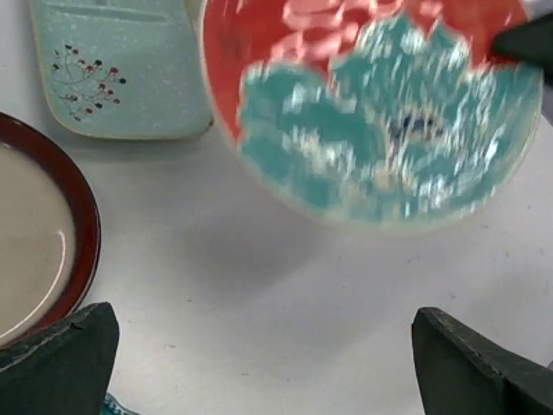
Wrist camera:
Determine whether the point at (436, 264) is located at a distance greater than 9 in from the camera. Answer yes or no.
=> yes
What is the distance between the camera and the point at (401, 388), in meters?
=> The distance between the lens and the point at (401, 388) is 0.427 m.
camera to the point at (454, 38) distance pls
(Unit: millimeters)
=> The camera sees the point at (454, 38) at a depth of 355 mm.
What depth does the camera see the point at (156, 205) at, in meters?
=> The estimated depth of the point at (156, 205) from the camera is 0.428 m.
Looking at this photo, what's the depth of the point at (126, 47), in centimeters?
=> The point at (126, 47) lies at roughly 48.5 cm from the camera.
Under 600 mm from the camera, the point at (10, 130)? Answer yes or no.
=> yes
